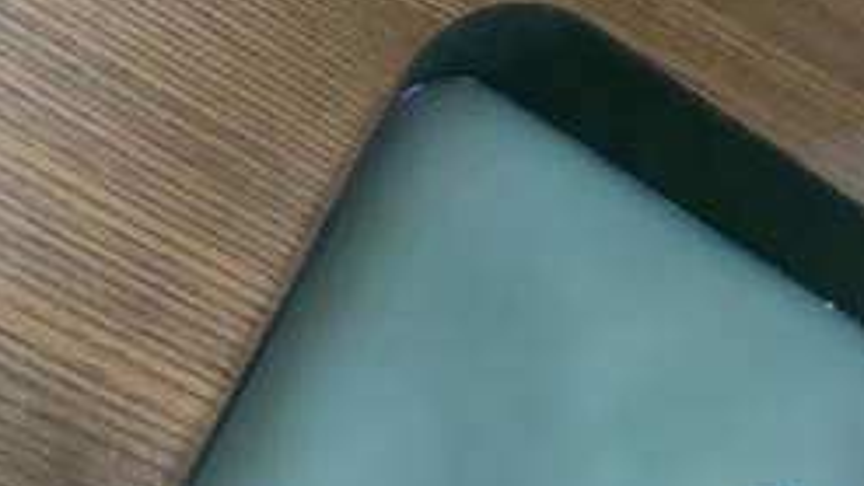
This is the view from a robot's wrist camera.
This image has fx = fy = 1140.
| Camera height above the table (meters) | 0.223 |
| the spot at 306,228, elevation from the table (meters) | 0.000 |
